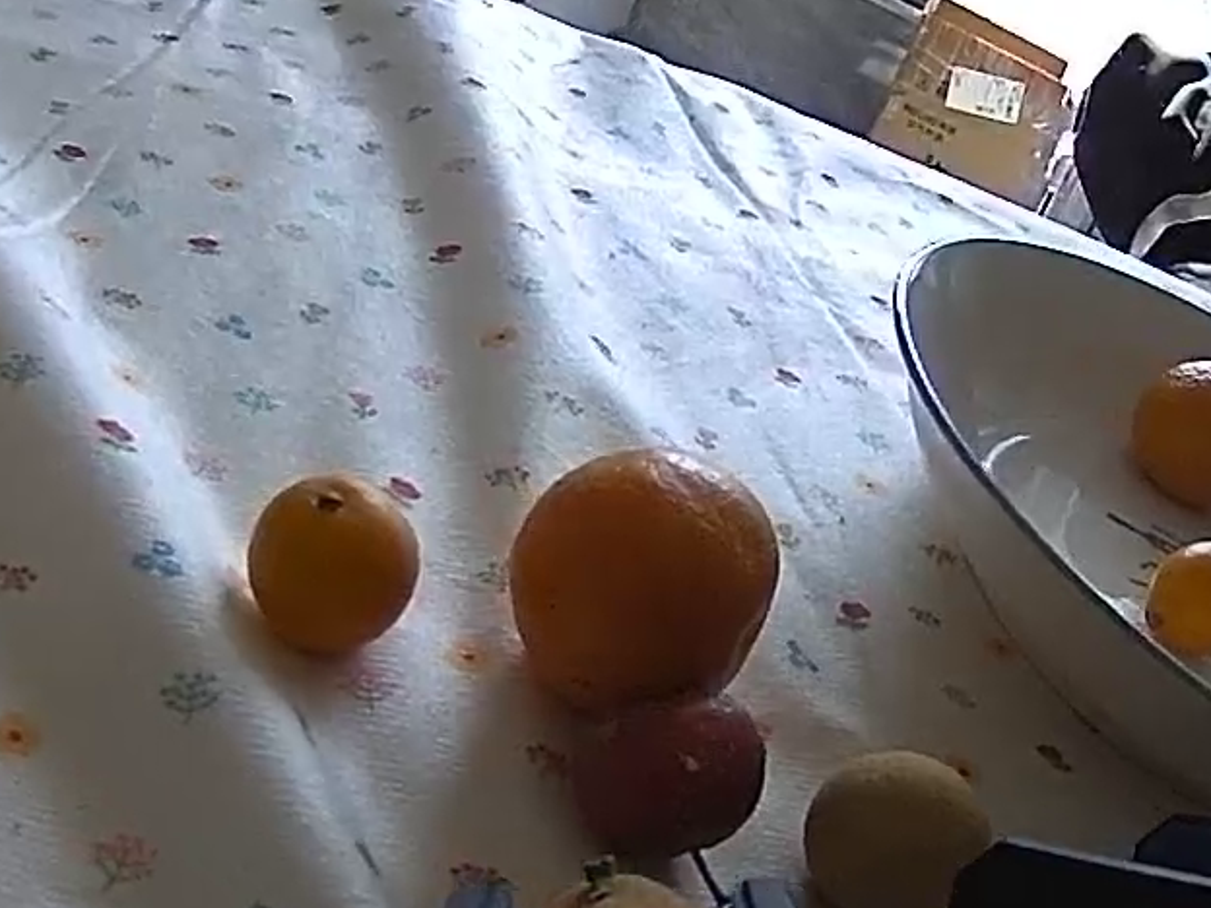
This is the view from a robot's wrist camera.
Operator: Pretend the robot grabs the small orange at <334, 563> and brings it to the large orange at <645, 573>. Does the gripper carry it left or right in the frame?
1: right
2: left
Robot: 1
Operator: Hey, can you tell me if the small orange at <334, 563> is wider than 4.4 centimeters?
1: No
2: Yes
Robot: 1
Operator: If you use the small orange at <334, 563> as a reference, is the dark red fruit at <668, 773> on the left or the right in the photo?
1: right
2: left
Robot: 1
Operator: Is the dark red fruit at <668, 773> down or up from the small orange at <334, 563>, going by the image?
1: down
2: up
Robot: 1
